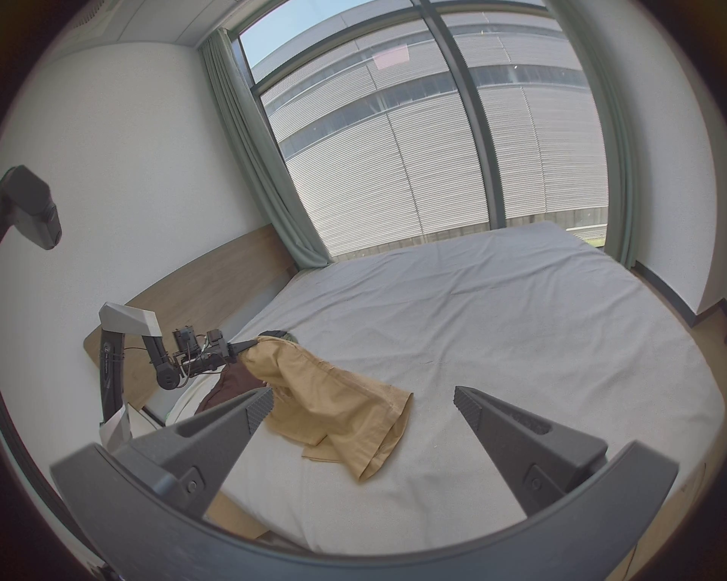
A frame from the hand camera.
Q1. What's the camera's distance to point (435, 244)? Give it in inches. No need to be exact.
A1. I'd estimate 47 in.

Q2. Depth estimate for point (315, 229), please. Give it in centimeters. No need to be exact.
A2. It's roughly 145 cm from the lens.

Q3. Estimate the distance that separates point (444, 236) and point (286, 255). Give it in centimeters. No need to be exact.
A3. About 127 cm apart.

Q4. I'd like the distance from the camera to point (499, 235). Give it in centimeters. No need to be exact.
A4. That's 98 cm.

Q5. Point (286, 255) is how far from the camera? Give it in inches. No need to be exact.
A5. It's roughly 62 in from the lens.

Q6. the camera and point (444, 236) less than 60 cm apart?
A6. no

